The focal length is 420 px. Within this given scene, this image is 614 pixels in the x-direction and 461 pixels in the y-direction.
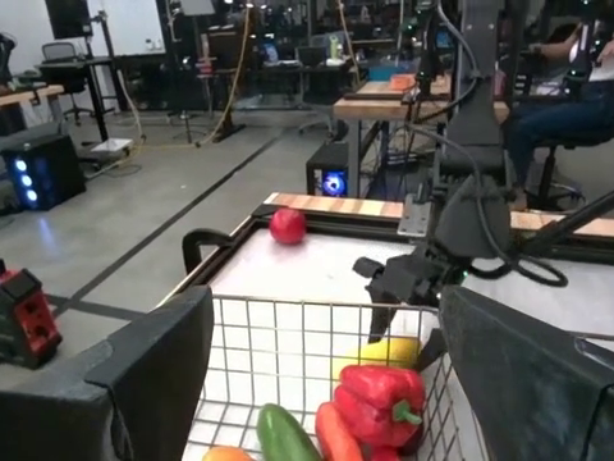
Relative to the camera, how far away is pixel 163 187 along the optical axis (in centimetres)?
334.8

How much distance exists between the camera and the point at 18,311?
4.939 ft

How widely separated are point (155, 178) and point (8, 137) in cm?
110.5

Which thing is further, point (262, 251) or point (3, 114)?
point (3, 114)

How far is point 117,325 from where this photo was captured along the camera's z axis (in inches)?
72.35

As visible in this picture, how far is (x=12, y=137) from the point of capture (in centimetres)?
300.2

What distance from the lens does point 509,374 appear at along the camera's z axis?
0.260 ft

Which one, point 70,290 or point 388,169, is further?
point 388,169

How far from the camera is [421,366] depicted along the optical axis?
45.0cm

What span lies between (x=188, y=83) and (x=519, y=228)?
4.643m

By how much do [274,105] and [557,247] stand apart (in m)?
4.409

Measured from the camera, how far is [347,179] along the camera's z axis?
2208 millimetres

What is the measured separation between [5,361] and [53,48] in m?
2.918

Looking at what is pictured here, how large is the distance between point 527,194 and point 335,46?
76.44 inches

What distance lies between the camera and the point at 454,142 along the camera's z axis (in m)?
0.441

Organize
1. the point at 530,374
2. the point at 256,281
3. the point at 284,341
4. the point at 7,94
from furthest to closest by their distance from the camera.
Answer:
the point at 7,94
the point at 256,281
the point at 284,341
the point at 530,374

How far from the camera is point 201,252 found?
29.85 inches

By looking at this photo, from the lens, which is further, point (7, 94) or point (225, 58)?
point (225, 58)

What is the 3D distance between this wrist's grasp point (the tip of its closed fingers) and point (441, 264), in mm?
335

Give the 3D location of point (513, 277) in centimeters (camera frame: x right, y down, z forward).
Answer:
(32.5, 7.4, 66.4)

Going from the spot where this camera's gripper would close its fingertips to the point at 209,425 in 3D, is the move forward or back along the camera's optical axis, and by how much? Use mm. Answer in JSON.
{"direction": "forward", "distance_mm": 323}

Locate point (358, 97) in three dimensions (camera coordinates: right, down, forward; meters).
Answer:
(0.250, -0.646, 2.040)

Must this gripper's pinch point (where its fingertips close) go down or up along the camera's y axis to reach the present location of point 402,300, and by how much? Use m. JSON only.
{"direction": "down", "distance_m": 0.052}

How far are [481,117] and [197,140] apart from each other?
4293 mm

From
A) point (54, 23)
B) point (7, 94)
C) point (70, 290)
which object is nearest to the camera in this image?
point (70, 290)

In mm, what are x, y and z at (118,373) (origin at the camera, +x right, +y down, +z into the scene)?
(-28, 21, 60)

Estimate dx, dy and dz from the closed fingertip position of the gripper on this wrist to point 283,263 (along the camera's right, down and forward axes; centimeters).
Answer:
(-4.7, 3.7, 61.1)
